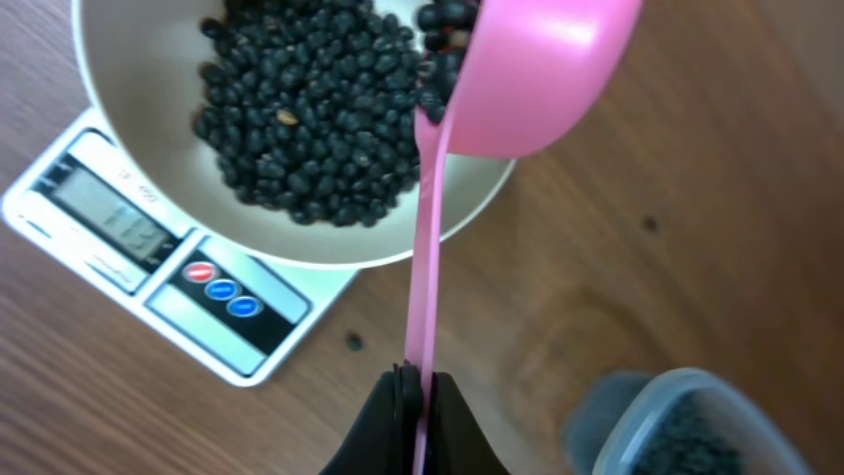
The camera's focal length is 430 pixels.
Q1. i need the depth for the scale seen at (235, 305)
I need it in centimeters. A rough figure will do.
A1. The camera sees the scale seen at (235, 305) at a depth of 23 centimeters.

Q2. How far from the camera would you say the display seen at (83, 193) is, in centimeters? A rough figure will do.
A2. Measured from the camera, the display seen at (83, 193) is 21 centimeters away.

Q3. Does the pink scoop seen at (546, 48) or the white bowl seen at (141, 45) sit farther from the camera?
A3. Between the pink scoop seen at (546, 48) and the white bowl seen at (141, 45), the object deeper in the scene is the white bowl.

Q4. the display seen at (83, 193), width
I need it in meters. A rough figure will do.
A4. Width-wise, the display seen at (83, 193) comes in at 0.02 meters.

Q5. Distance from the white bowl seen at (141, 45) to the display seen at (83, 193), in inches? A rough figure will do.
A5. Measured in 3D, the distance from the display seen at (83, 193) to the white bowl seen at (141, 45) is 3 inches.

